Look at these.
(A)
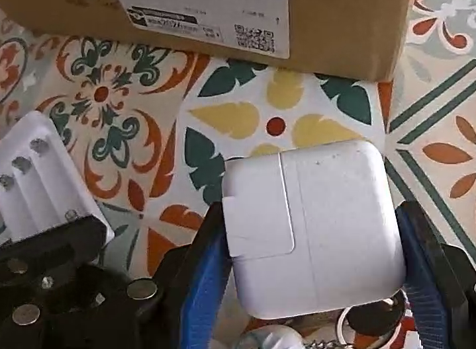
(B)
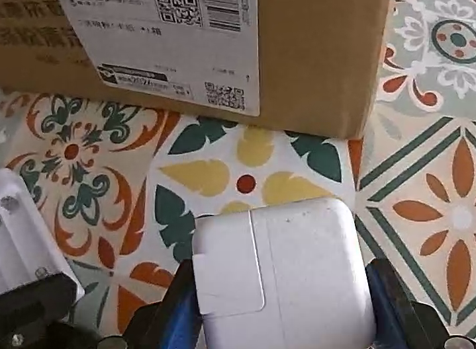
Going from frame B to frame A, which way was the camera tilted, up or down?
down

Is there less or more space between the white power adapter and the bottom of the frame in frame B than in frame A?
less

